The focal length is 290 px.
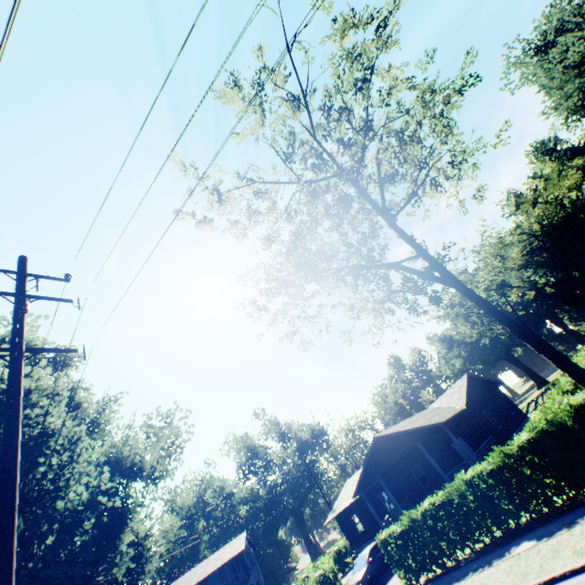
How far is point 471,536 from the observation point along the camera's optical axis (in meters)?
11.9

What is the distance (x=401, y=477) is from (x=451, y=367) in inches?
2237

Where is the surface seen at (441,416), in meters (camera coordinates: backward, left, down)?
(-21.97, -11.22, 9.30)

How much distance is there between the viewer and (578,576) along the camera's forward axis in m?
6.74

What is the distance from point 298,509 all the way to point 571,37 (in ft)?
323

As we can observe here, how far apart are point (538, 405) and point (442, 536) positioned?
39.2 meters

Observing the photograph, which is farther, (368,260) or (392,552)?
(368,260)

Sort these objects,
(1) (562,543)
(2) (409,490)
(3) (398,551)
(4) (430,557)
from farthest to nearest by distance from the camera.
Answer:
(2) (409,490) > (3) (398,551) > (4) (430,557) > (1) (562,543)

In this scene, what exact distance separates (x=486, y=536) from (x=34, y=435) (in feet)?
64.3

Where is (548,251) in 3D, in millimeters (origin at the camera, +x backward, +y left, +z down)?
(-38812, -34022, -5397)

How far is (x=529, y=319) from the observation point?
6838 cm

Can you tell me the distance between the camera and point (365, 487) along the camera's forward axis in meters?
25.5

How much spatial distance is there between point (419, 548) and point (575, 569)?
303 inches

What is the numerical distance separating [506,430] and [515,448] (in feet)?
57.5

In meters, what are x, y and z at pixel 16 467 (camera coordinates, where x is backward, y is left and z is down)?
(-4.35, 4.10, 2.60)

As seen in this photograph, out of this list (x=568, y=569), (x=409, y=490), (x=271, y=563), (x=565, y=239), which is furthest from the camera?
(x=271, y=563)

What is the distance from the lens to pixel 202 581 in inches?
1473

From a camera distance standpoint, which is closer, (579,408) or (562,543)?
(562,543)

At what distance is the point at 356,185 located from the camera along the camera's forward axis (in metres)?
16.2

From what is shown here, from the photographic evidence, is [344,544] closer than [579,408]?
No

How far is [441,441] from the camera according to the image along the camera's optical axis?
25.1 m

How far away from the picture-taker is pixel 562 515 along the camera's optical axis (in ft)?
30.7

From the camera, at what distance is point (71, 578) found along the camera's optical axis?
1700 centimetres
